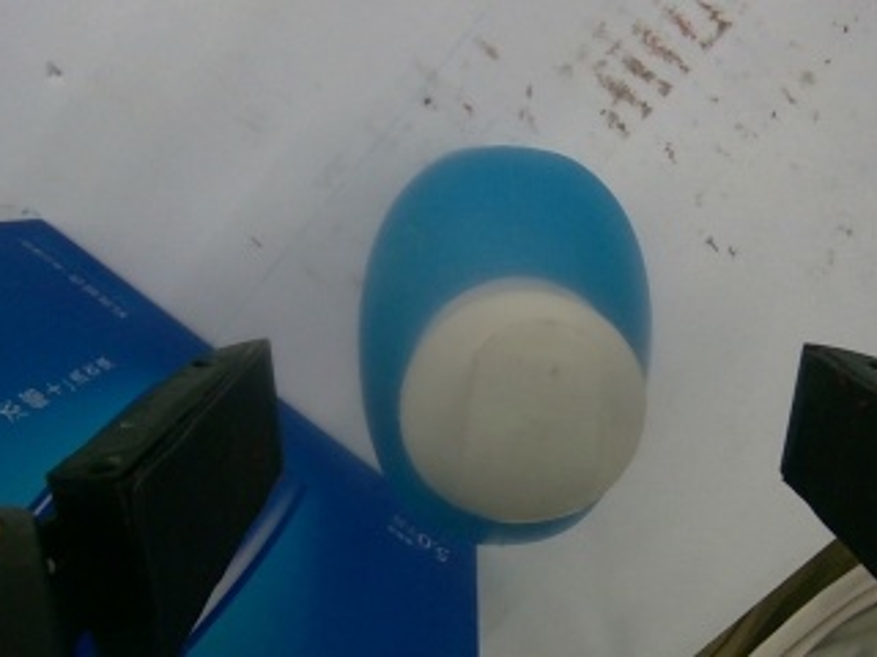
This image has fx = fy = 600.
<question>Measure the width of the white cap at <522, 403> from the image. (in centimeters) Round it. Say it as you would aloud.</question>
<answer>Three centimetres.</answer>
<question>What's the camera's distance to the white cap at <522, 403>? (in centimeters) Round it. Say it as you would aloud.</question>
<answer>Seven centimetres.</answer>
